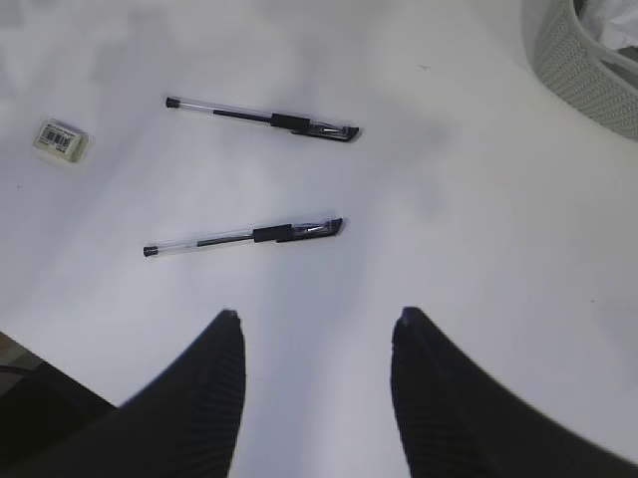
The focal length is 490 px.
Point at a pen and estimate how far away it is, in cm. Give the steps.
Location: (300, 124)
Endpoints: (165, 103), (357, 134)
Apparent span = √((357 - 165)² + (134 - 103)²) = 194 px
True span ≈ 15.2 cm
Depth = focal length × true span / apparent span = 490 × 15.2 / 194 = 38.4 cm
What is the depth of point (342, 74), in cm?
38.8
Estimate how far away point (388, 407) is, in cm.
36.1
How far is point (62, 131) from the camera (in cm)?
37.9
